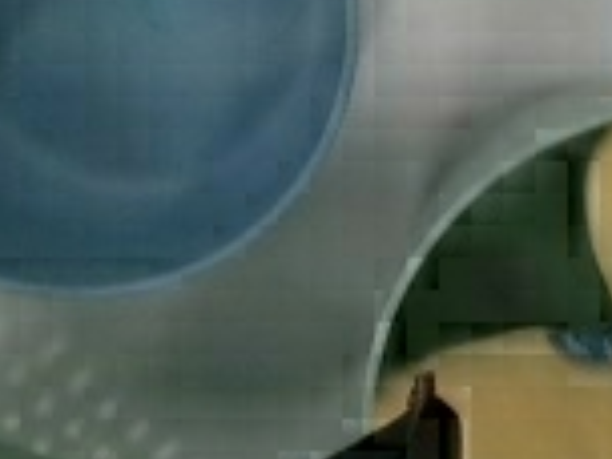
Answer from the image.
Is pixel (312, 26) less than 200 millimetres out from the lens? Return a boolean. False
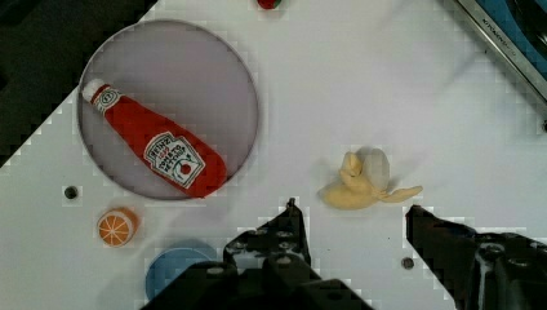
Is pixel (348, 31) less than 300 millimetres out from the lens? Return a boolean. False
